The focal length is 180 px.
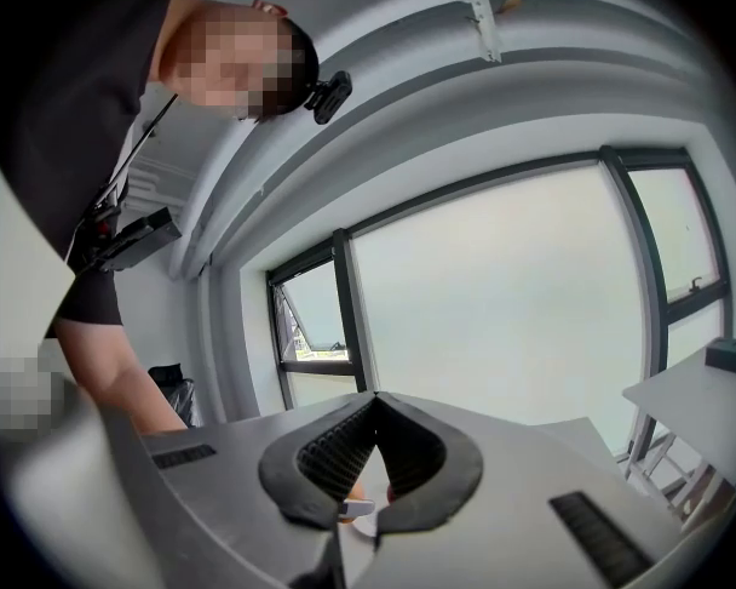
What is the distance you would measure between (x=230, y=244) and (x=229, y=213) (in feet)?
1.823

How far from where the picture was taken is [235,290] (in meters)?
1.433

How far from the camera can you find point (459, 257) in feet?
2.773

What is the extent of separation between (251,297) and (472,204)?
68.17 inches

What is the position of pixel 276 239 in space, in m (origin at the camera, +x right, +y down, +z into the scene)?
(-0.580, -0.351, 1.076)

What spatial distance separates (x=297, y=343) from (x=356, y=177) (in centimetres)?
150.1

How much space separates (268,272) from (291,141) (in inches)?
48.70

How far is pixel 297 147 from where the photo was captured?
2.184 feet

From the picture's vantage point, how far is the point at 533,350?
2.123 ft

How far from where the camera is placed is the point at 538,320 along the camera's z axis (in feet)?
2.111

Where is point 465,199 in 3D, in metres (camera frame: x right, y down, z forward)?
(0.501, -0.498, 0.823)

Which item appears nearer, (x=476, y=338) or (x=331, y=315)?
(x=476, y=338)

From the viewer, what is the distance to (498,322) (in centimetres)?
74.2

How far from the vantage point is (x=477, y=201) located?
78.9 centimetres

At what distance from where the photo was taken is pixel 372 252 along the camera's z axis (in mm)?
1107

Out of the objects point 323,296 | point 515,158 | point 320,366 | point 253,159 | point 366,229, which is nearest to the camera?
point 515,158

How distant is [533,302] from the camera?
65.8cm

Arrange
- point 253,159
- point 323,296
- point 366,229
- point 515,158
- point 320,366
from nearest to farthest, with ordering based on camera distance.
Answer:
point 515,158
point 253,159
point 366,229
point 320,366
point 323,296

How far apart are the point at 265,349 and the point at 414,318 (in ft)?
4.229

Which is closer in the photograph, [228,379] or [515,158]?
[515,158]

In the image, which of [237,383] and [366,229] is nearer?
[366,229]

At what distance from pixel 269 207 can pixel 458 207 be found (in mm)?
1164

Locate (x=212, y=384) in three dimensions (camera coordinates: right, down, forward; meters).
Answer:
(-1.626, 0.923, 1.458)
